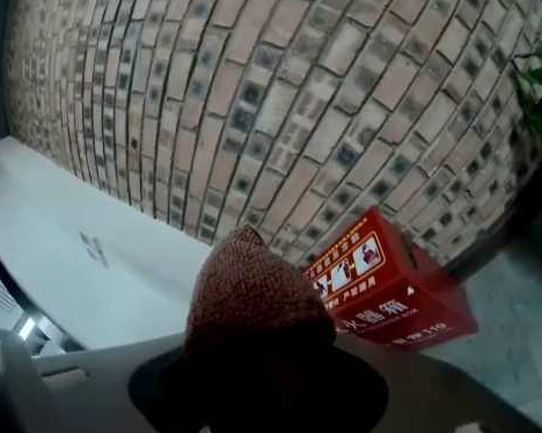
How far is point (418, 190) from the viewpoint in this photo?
37.6 cm

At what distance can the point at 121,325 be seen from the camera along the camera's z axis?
399mm

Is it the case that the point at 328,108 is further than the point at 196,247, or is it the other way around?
the point at 196,247

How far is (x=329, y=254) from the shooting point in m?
0.457

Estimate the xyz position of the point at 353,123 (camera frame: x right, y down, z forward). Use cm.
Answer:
(17.3, -19.9, 33.6)

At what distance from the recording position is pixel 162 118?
15.18 inches

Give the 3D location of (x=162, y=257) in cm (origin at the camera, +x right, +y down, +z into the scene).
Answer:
(-38.0, 13.7, 53.6)

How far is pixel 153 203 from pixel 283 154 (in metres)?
0.473

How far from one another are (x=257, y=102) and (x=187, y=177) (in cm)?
28.0

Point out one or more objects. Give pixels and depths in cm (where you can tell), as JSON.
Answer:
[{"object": "brown cloth", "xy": [254, 300]}, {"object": "brick wall", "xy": [240, 86], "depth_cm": 33.1}, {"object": "red fire extinguisher box", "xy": [393, 290], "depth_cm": 26.4}]

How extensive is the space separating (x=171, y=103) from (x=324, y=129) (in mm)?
365

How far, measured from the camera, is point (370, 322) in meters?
0.355

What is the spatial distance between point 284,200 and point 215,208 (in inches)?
8.24

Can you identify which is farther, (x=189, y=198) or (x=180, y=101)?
(x=189, y=198)

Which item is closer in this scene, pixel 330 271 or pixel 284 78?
pixel 284 78

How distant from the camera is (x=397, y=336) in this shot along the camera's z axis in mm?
391

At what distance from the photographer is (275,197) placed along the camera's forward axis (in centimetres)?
46.4

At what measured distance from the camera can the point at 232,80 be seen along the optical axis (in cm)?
32.5
